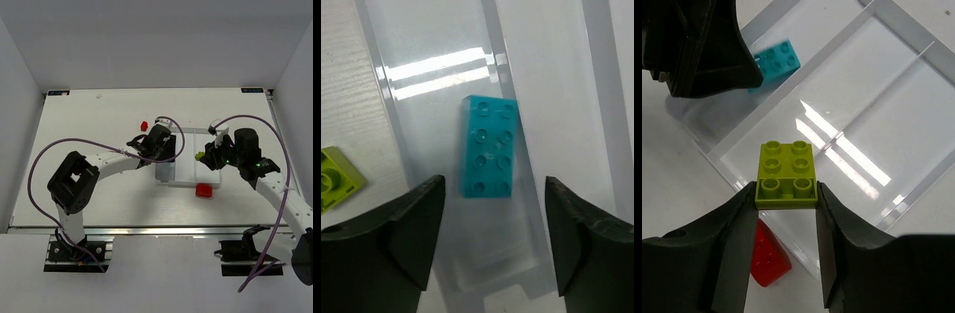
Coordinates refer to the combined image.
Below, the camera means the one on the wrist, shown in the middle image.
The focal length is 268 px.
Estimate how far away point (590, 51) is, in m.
0.215
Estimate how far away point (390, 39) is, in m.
0.178
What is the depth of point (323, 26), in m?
0.169
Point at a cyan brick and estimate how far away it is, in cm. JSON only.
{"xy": [489, 147], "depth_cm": 17.6}
